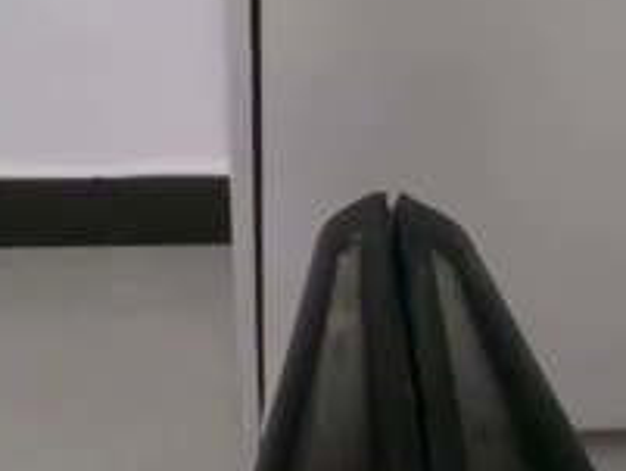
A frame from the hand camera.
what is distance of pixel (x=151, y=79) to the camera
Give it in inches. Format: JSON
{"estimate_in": 22.5}
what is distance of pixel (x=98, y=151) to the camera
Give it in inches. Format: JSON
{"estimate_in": 23.9}
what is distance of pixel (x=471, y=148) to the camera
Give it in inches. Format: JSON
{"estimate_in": 12.8}
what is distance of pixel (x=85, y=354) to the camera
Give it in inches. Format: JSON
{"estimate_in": 23.9}
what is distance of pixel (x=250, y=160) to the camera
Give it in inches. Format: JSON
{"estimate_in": 12.7}
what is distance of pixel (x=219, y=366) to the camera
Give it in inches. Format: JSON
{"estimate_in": 23.9}
